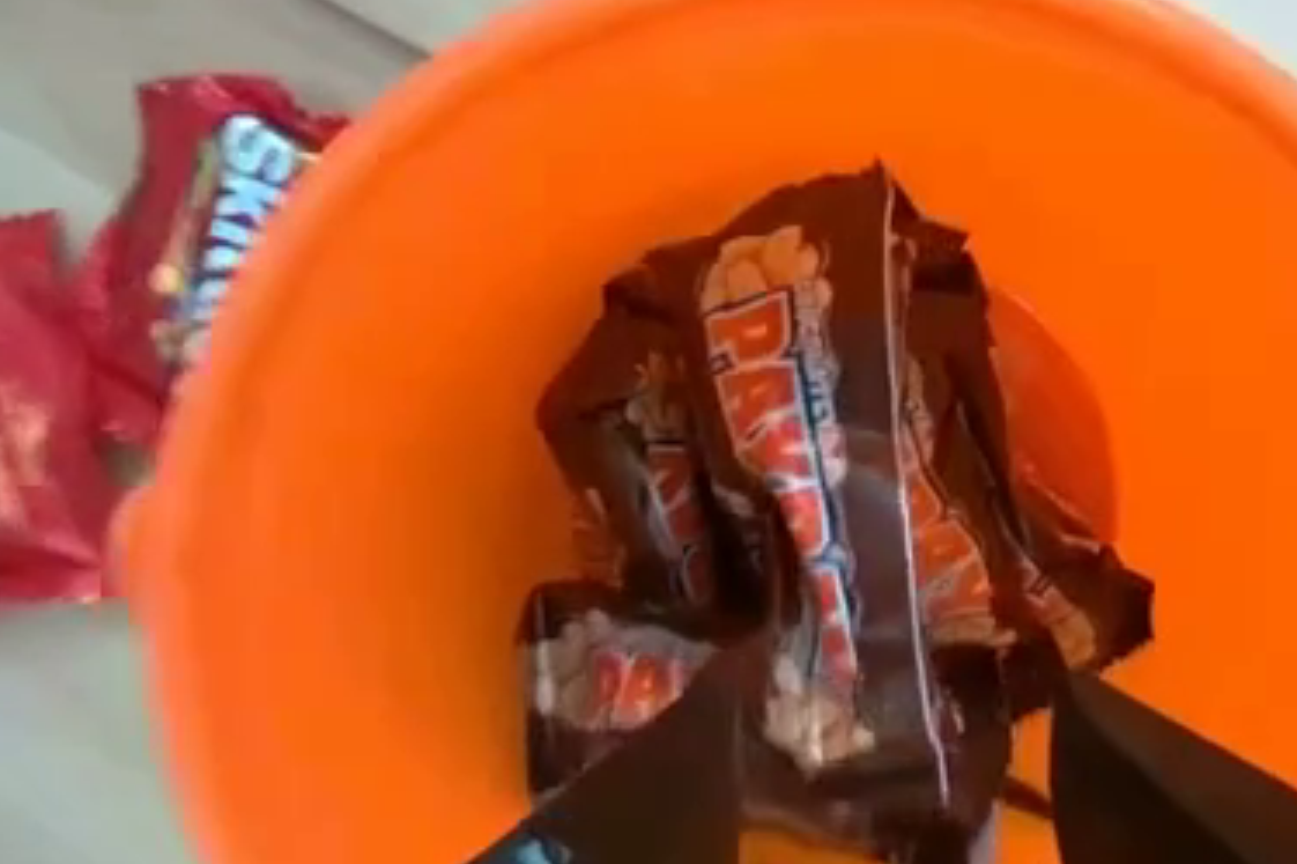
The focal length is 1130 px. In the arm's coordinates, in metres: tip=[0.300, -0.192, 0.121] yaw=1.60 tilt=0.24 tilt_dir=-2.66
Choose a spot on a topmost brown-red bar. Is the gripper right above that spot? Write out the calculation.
Topmost brown-red bar: pixel (875, 765)
Spot straight below the gripper: (932, 642)
Error right in the image ≈ -0.008 m
Error up in the image ≈ -0.018 m
Image right, in the arm's axes = (cos(yaw), sin(yaw)) = (cos(1.60), sin(1.60)) = (-0.029, 1.000)
Image up, in the arm's axes = (-sin(yaw), cos(yaw)) = (-1.000, -0.029)
Move = error right × image right + error up × image up = -0.008 × (-0.029, 1.000) + (-0.018) × (-1.000, -0.029) = (0.018, -0.007) m
New position = tip + move = (0.300, -0.192) + (0.018, -0.007) = (0.318, -0.199) m
Length of the move = √(0.018² + (-0.007)²) = 0.019 m
Lined up (within 0.02 m)? 0.019 < 0.02, so yes
